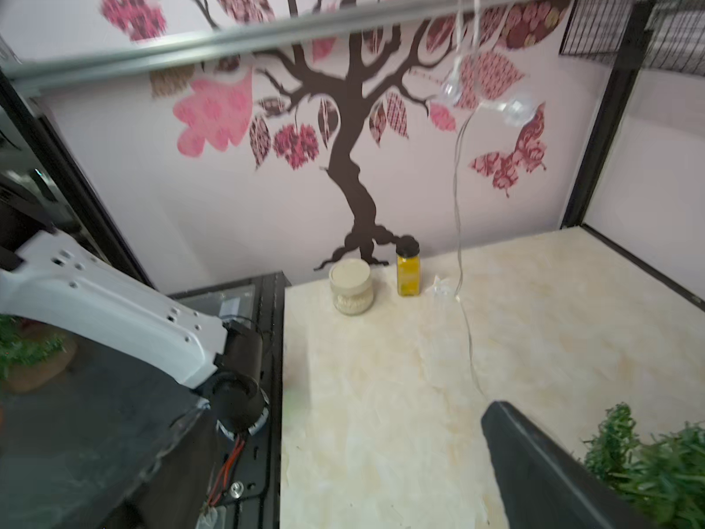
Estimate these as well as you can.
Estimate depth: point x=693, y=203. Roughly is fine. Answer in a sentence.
The distance from the camera to point x=693, y=203 is 524 millimetres.
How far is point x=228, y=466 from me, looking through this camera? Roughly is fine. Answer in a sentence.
Looking through the camera, point x=228, y=466 is about 398 millimetres away.
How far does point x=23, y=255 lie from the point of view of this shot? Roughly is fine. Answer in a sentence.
The distance between the lens and point x=23, y=255 is 232 millimetres.
